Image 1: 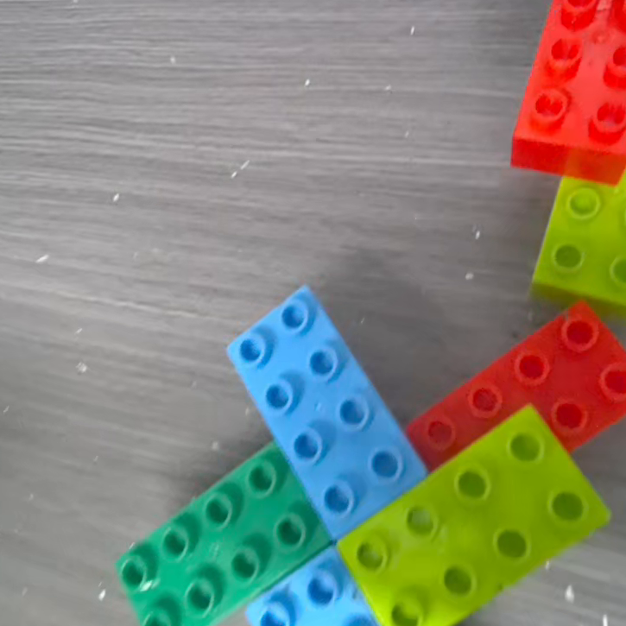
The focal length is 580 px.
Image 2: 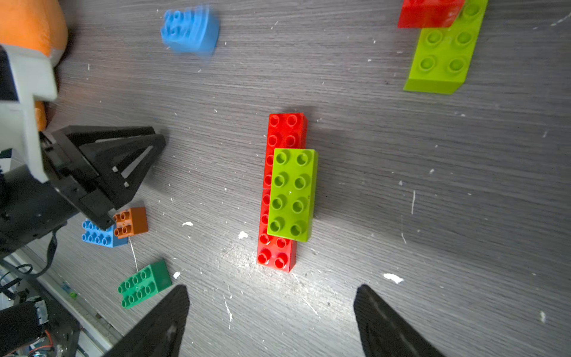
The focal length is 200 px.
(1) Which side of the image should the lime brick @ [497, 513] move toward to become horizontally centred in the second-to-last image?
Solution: Left
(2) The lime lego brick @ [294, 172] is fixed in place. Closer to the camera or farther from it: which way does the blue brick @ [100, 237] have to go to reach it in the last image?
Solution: Closer
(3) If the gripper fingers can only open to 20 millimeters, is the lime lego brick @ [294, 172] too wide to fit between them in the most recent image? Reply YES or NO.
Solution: YES
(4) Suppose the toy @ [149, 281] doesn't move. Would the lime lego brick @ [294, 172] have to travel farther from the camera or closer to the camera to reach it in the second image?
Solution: Farther
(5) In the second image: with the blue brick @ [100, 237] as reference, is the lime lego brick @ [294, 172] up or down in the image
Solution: Up
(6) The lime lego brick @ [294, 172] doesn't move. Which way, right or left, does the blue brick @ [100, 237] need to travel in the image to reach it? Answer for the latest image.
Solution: Right
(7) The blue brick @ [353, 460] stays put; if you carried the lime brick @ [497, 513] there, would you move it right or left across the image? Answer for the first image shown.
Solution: Left
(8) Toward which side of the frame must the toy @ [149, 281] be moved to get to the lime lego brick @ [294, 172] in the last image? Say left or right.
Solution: Right
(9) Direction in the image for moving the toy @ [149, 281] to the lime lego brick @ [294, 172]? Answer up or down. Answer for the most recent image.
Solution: Up
